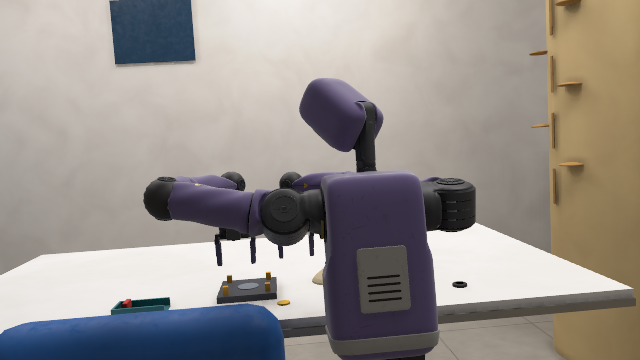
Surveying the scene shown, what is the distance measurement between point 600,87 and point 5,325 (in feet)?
8.137

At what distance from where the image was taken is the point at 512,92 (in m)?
4.129

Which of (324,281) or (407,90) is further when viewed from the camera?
(407,90)

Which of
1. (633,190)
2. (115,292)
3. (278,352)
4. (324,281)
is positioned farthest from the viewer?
(633,190)

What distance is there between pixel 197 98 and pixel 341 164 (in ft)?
4.049

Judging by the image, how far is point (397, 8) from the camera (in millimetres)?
3998

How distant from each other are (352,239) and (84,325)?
61.8cm

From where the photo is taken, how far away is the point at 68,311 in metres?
1.374

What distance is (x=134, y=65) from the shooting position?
386.6 cm

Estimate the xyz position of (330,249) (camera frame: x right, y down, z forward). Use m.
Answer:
(0.018, 0.122, 0.892)

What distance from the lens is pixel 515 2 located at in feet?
13.364

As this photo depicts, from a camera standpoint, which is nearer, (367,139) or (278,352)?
(367,139)

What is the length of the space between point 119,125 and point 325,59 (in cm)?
166.7

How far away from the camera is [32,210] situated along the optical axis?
3.887m

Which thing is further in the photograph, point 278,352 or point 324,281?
point 278,352

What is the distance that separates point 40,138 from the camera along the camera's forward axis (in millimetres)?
3850

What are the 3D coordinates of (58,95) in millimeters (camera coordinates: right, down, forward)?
(-1974, -638, 3837)

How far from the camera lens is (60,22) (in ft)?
12.457

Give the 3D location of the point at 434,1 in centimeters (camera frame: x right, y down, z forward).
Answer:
(90.5, -141.2, 401.8)

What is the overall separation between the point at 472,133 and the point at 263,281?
10.063 feet

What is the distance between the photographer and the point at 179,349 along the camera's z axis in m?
1.042

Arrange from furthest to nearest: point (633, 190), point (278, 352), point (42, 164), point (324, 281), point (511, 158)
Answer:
point (511, 158) → point (42, 164) → point (633, 190) → point (278, 352) → point (324, 281)

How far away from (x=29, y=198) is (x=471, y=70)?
11.779 ft
